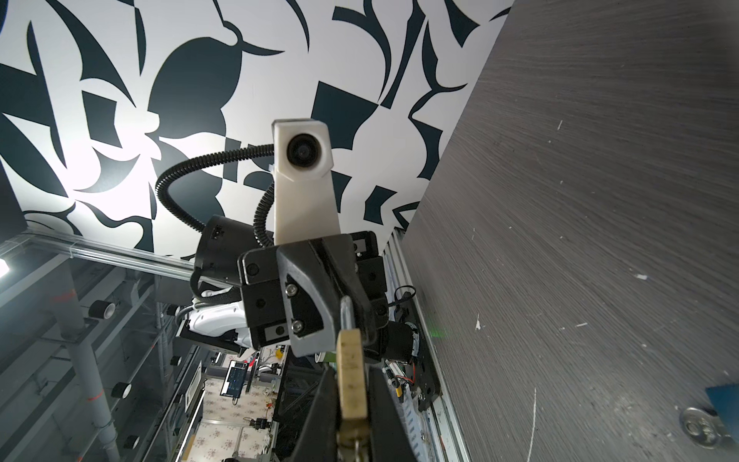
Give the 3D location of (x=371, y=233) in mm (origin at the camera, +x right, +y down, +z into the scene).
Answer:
(14, -1, 207)

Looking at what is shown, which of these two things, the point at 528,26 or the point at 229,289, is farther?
the point at 528,26

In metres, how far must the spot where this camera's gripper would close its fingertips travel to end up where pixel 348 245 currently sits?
0.088

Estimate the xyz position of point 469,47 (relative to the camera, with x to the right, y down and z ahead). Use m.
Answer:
(0.235, -0.351, 0.519)

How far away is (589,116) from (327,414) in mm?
353

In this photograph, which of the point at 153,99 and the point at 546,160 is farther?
the point at 153,99

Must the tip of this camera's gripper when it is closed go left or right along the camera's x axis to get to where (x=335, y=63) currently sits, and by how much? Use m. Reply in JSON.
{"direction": "left", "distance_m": 0.034}

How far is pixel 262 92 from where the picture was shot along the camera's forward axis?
537mm

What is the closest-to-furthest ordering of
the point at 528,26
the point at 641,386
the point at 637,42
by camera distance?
the point at 641,386 → the point at 637,42 → the point at 528,26

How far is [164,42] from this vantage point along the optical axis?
48.5cm

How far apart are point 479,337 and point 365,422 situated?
0.326 meters

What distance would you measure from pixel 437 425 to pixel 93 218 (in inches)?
35.09

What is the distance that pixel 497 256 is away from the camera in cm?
34.0

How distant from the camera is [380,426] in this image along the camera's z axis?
65 millimetres

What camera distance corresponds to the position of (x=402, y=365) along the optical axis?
0.473 metres

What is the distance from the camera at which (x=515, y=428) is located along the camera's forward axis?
0.867 ft

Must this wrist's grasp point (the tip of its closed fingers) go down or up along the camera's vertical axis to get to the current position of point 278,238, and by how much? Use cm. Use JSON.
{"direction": "up", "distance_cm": 4.8}

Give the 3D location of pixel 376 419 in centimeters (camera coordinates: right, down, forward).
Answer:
(0.6, 4.5, 6.7)

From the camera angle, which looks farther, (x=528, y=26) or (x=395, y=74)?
(x=395, y=74)

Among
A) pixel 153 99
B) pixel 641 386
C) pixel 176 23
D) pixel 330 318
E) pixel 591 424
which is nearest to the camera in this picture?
pixel 330 318

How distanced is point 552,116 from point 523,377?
0.915 ft

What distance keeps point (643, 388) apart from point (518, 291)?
0.403 ft

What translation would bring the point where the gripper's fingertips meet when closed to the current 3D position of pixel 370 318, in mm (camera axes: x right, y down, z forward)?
(9, -15, 21)

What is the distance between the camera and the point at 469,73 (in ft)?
1.777

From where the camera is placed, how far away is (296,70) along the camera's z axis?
522 mm

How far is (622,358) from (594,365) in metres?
0.021

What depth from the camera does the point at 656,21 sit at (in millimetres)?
227
